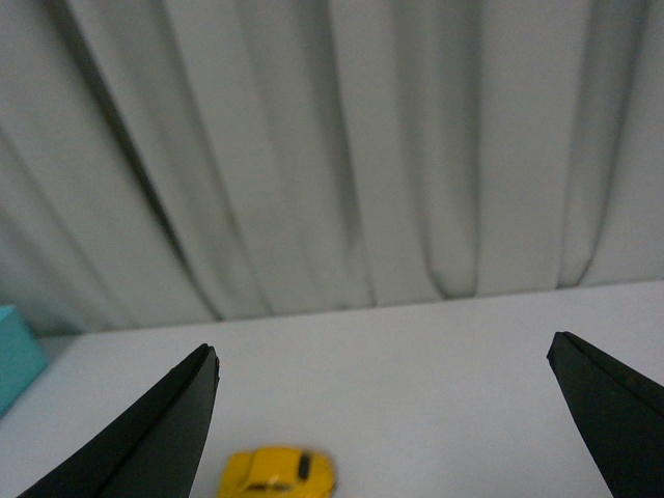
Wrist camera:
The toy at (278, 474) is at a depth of 34.4cm.
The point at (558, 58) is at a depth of 32.8cm.
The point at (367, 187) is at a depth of 42.0cm.
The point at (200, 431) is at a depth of 9.0cm.
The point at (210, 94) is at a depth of 38.0cm.
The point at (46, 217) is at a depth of 50.5cm.
